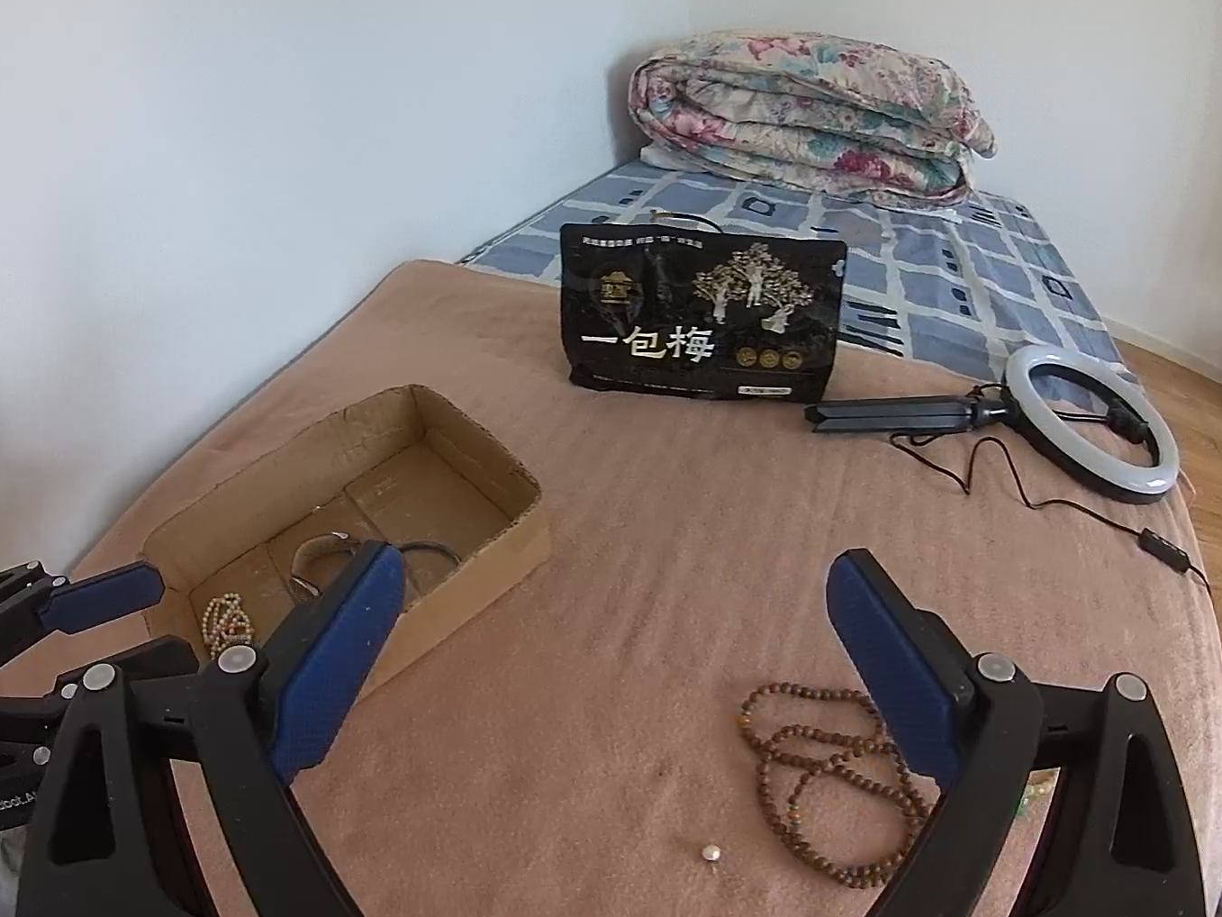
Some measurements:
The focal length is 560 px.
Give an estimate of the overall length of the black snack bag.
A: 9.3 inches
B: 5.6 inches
A
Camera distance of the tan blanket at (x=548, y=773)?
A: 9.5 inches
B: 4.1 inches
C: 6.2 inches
A
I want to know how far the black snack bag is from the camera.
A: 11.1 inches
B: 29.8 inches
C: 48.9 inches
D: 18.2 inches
D
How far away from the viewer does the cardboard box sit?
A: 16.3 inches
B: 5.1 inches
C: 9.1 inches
A
